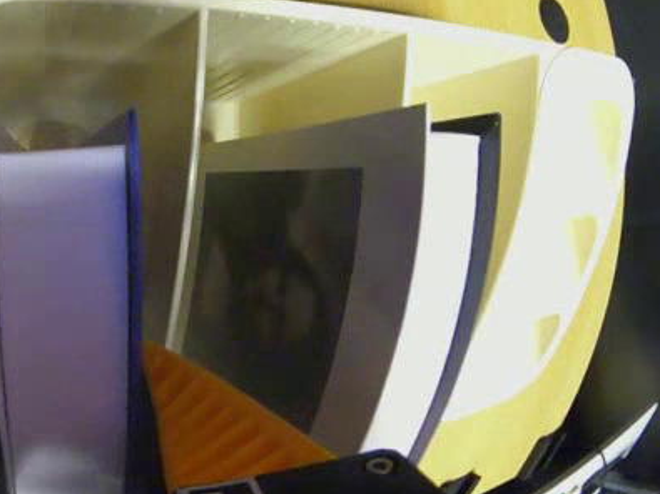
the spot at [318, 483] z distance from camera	9.2 cm.
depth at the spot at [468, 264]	15.0 cm.
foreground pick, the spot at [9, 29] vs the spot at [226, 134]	The spot at [9, 29].
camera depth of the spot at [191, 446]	10.5 cm.
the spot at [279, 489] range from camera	8.9 cm.
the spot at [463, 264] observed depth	14.9 cm.
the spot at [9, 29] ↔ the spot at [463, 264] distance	16.5 cm.
